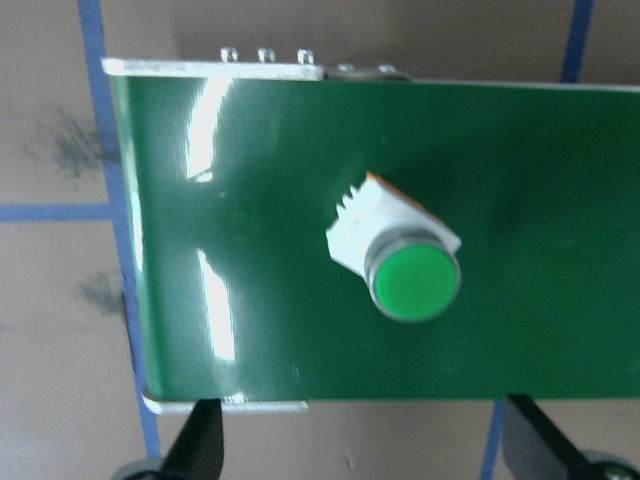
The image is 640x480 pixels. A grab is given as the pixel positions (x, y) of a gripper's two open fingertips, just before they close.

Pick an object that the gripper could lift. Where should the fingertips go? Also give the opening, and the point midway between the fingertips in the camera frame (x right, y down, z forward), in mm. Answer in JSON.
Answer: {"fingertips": [[350, 312], [438, 156]], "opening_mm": 73, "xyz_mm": [26, 1, 184]}

